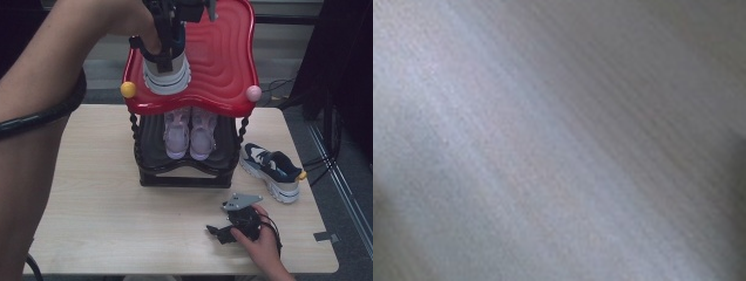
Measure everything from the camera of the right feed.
Q1. From where this photo was taken, how far away is pixel [444, 177]? Use inches. Write numbers in words.
A1. Four inches.

Q2. Depth reading at pixel [551, 47]? Use inches. Write numbers in words.
A2. Five inches.

Q3. Give the 3D distance separating pixel [471, 250] and pixel [410, 30]. Use inches. Write numbers in words.
A3. Two inches.

Q4. i need the depth for pixel [471, 250]
Use inches. Write numbers in words.
A4. Four inches.

Q5. Estimate how far from the lens pixel [425, 186] is. Use inches. Write numbers in words.
A5. Four inches.

Q6. Check: pixel [391, 179] nearer than 6 inches to camera?
A6. Yes.

